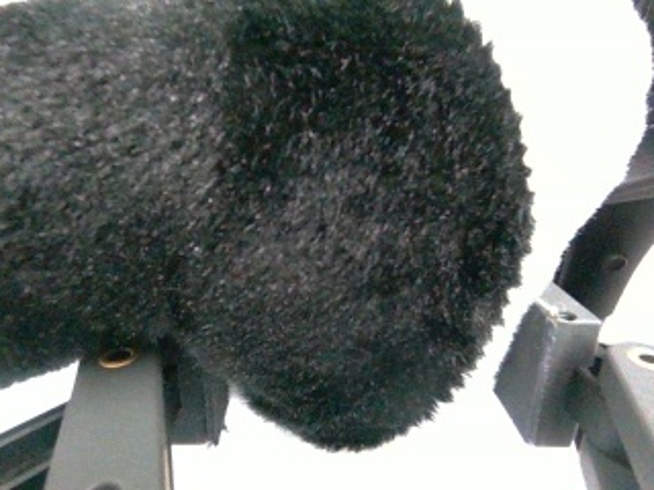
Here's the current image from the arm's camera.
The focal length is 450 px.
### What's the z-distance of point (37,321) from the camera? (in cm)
6.6

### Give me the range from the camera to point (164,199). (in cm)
6.2

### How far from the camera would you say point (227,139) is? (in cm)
6.0

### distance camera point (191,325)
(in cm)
7.0

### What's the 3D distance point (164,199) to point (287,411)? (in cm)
4.0

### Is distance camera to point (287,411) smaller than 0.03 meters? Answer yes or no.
No.

